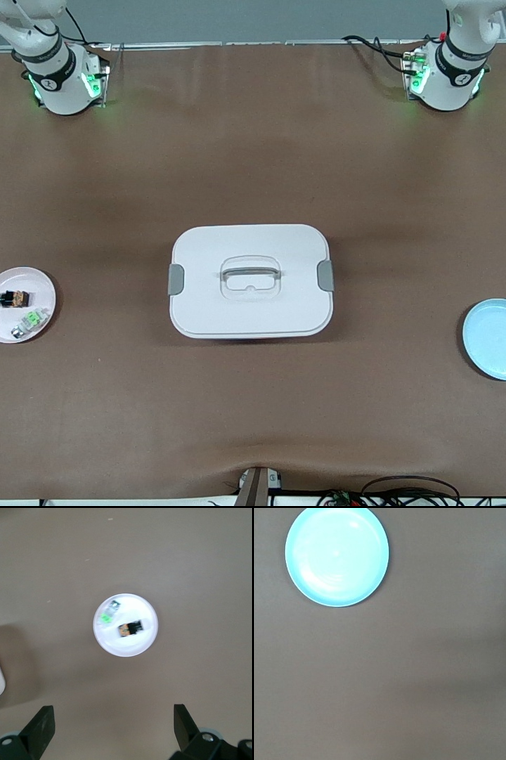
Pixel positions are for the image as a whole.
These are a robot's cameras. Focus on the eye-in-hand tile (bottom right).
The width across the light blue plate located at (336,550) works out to 18.5 centimetres.
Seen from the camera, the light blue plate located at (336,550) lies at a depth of 56.9 centimetres.
